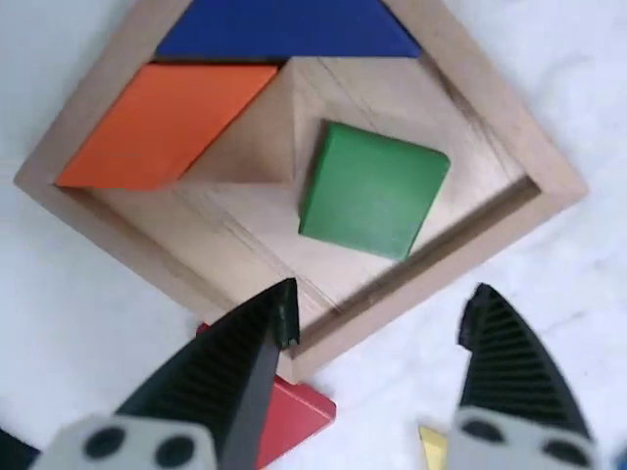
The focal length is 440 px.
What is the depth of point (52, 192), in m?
0.136
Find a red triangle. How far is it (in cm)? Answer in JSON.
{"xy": [294, 417], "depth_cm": 18.0}
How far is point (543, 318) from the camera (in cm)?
16.0
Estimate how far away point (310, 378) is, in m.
0.179
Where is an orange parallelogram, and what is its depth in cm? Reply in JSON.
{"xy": [168, 121], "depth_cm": 11.9}
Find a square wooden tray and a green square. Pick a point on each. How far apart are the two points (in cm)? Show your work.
Square wooden tray: pixel (509, 230), depth ≈ 13.4 cm
Green square: pixel (373, 188), depth ≈ 12.7 cm
Gap across the image ≈ 4.4 cm
Depth gap = 13.4 − 12.7 = 0.7 cm
Straight-line distance = √(gap across the image² + depth gap²) = √(4.4² + 0.7²) = 4.5 cm
